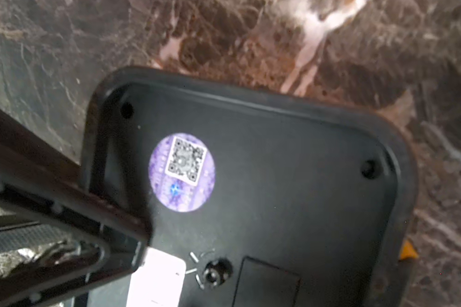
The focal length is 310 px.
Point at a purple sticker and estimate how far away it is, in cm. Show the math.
Location: (180, 164)
Opposite edges: (182, 133), (182, 211)
Size in the image = 211 − 133 = 78 px
True size ≈ 2.3 cm
Depth = focal length × true size / size in the image = 310 × 2.3 / 78 = 9.1 cm
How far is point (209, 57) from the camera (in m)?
0.13
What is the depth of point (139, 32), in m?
0.14
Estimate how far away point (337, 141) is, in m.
0.08
